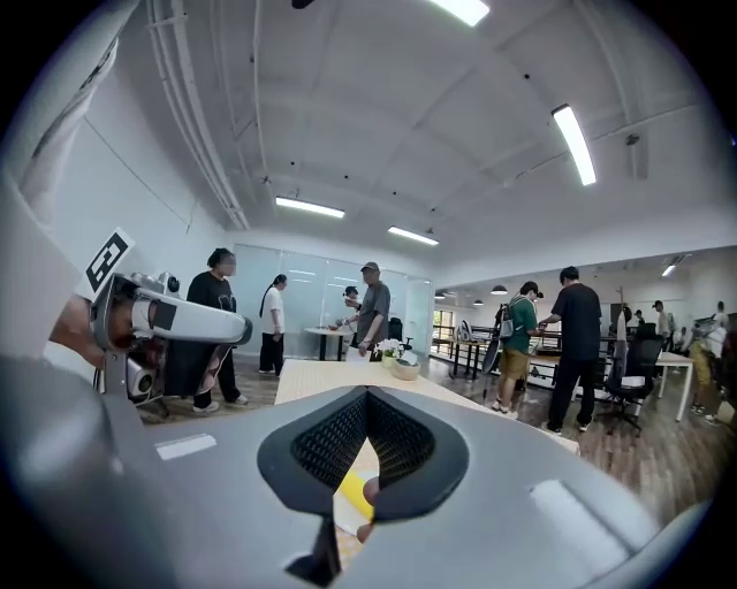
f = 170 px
- distance camera point (x=291, y=183)
(Unit: meters)
- 2.85 metres.
- Roughly how far is point (x=428, y=371) from point (x=268, y=227) in the actual scene in meters?
- Around 4.69 metres.
- For this image, determine the depth of point (x=268, y=227). (Unit: meters)
- Close to 3.40 metres.
- please estimate depth for point (x=489, y=259)
(Unit: meters)
- It's about 3.42 metres away.
- Depth of point (x=252, y=282) from the viewer in meters?
- Roughly 3.26 metres.
- How far away from the viewer does point (x=488, y=220) sit in meters?
- I'd say 3.40 metres.
